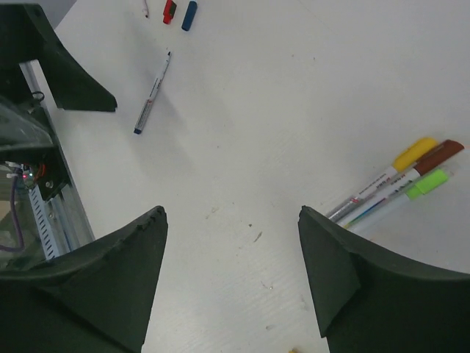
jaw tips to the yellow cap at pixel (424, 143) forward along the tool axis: 0.11 meters
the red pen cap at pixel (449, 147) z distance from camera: 0.25 meters
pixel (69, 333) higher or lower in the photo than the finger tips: lower
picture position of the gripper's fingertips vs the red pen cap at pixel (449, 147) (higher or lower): lower
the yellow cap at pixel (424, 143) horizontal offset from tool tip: right: 0.18 meters
